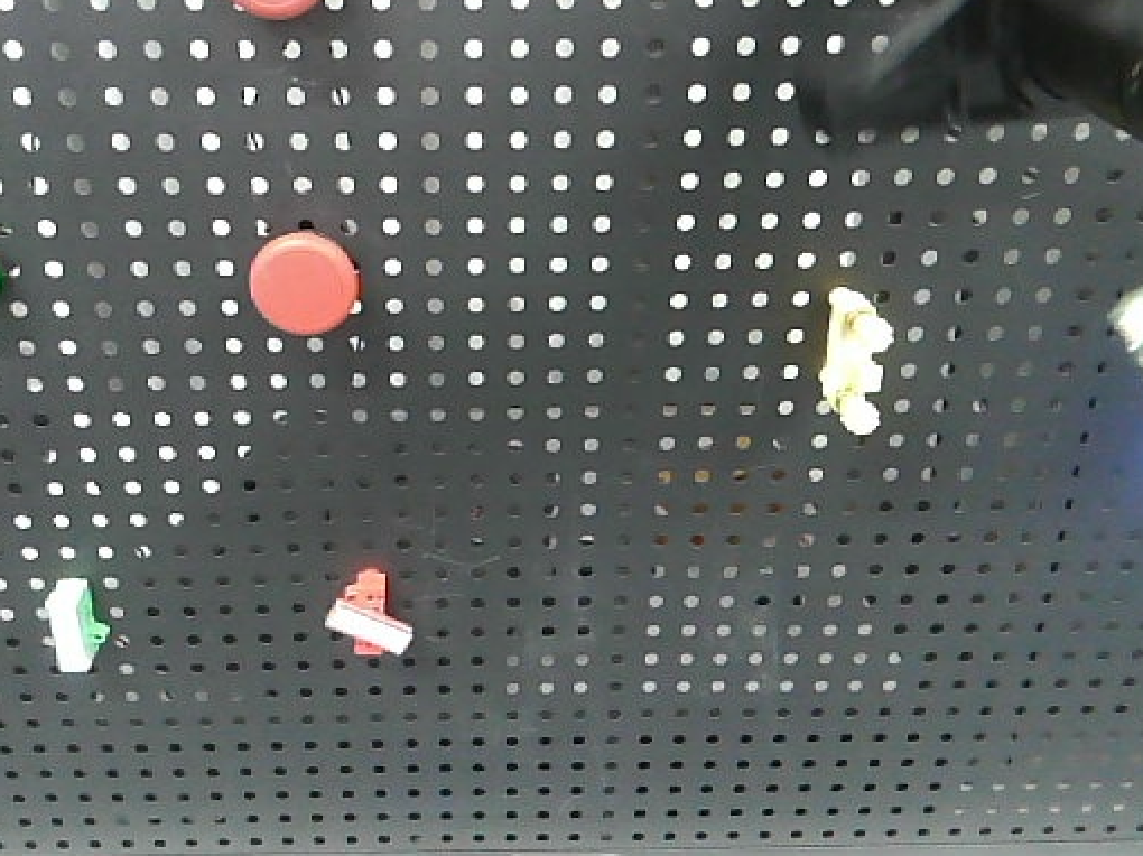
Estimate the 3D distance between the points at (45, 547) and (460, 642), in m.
0.184
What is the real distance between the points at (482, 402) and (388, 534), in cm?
7.4
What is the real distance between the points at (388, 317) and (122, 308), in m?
0.102
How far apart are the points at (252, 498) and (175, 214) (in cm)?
12.2
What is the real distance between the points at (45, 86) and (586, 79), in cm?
19.0
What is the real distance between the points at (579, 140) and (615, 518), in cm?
16.2
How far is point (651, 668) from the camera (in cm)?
50.5
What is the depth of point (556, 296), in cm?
42.7
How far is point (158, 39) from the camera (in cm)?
38.2
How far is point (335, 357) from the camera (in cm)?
43.5
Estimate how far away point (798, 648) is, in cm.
50.3
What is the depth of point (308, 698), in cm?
50.8
